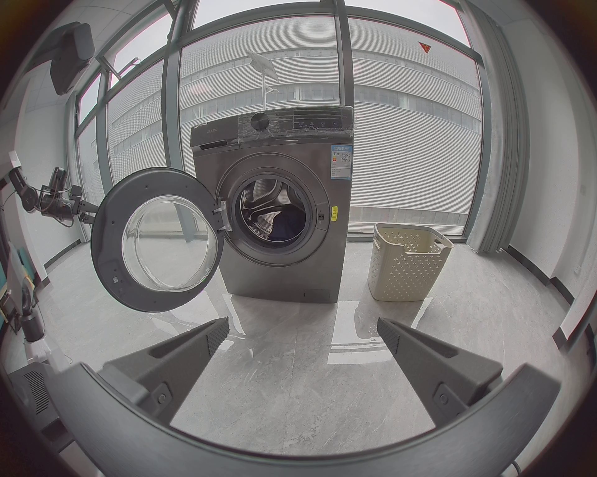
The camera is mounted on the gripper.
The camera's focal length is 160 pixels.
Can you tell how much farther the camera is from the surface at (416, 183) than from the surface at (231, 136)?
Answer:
66.1 centimeters
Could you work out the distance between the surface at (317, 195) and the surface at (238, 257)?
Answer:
43.8 centimeters
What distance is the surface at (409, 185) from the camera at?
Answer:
114.4 centimeters
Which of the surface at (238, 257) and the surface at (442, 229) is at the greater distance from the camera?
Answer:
the surface at (442, 229)
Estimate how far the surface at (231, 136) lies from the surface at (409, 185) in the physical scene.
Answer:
133.2 centimeters
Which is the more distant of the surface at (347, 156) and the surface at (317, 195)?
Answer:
the surface at (317, 195)
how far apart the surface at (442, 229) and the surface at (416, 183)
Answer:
62.4 centimeters
